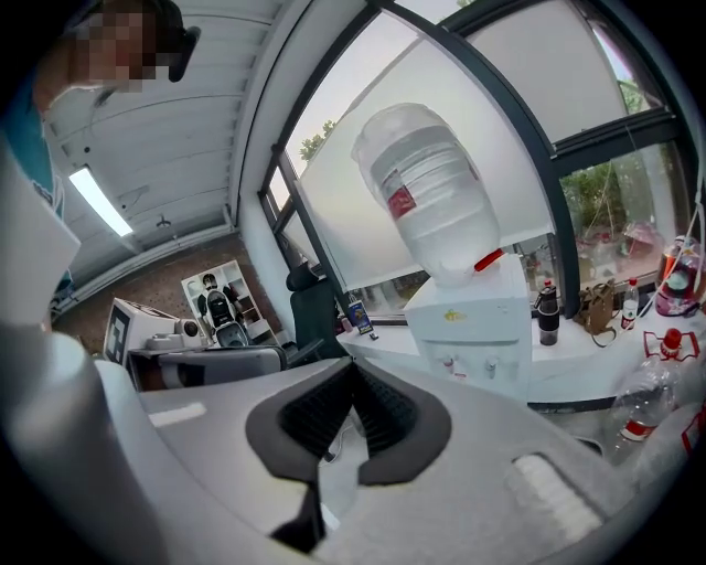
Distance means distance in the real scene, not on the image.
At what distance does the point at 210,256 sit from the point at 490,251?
339.4cm

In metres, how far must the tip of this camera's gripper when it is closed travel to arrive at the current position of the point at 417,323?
0.36

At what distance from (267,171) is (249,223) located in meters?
0.78

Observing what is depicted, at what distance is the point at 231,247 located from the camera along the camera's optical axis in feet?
8.33

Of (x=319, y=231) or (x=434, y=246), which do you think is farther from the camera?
(x=319, y=231)

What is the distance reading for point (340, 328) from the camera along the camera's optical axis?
1.63m

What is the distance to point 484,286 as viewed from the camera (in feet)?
0.99

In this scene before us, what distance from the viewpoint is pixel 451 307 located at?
1.062ft

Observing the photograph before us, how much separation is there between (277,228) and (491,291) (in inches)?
91.71

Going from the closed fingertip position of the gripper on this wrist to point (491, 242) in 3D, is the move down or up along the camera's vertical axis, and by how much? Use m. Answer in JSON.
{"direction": "up", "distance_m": 0.130}

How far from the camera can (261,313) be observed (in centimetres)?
268.4

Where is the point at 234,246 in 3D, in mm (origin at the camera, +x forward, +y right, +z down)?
(2576, -2118, -543)

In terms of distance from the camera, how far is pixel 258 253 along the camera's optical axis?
2.32 meters

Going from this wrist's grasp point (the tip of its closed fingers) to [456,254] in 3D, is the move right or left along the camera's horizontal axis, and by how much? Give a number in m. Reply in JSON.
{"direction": "right", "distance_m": 0.228}

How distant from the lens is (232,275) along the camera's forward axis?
7.856 feet

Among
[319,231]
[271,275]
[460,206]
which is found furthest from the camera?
[271,275]

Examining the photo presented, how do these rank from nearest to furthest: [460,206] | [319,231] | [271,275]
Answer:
[460,206] < [319,231] < [271,275]

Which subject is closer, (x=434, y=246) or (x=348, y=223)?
(x=434, y=246)

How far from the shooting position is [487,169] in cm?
54.4

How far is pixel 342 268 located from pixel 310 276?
49.4 centimetres

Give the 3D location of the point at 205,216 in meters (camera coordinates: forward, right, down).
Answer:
(2.148, -2.462, -1.006)

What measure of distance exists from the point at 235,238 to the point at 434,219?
3297mm

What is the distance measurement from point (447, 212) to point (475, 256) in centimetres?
11.5

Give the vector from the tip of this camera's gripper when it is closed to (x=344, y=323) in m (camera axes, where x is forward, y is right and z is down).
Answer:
(1.469, -0.077, 0.400)

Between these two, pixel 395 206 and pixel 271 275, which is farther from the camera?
pixel 271 275

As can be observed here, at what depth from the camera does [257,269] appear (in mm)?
2656

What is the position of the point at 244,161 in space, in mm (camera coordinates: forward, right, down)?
(1505, -1272, -1347)
